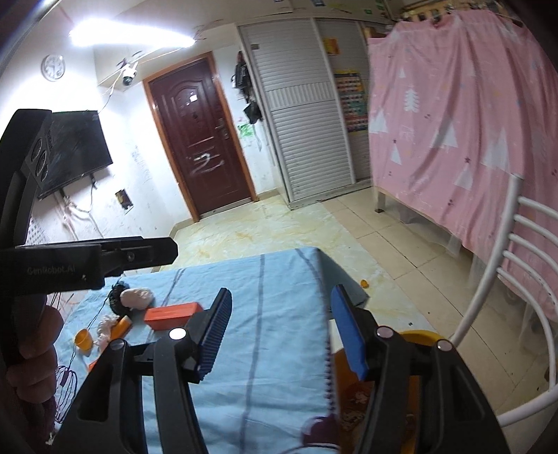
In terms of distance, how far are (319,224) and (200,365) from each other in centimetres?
185.5

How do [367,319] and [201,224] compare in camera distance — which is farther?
[201,224]

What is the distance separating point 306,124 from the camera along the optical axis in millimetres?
1898

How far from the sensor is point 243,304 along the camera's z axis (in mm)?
263

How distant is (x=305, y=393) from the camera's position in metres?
0.15

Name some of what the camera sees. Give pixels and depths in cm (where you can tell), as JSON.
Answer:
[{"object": "orange tube", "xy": [121, 327], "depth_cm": 24.8}, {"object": "small orange scrap", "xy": [364, 283]}, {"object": "orange box", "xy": [173, 315], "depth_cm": 23.9}, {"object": "dark red door", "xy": [198, 139], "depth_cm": 233.3}, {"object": "pale wad", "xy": [136, 297], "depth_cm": 27.9}, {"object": "yellow bin", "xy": [419, 336], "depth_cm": 24.8}]

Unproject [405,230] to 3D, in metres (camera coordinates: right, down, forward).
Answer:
(0.974, 0.018, 1.462)

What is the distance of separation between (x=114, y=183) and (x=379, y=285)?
221.1 cm

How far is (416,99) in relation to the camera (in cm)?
96.2

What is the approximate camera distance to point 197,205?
8.778 feet

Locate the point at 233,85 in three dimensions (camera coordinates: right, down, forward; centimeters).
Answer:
(-52.0, -162.8, 205.2)

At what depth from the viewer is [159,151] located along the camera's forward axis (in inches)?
88.02

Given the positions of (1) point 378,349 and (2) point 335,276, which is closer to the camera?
(1) point 378,349

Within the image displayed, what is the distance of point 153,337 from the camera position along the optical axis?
238 mm

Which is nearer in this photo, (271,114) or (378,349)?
(378,349)

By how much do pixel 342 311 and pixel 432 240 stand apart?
1542 millimetres

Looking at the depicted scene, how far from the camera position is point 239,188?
269.8cm

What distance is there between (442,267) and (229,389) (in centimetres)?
139.5
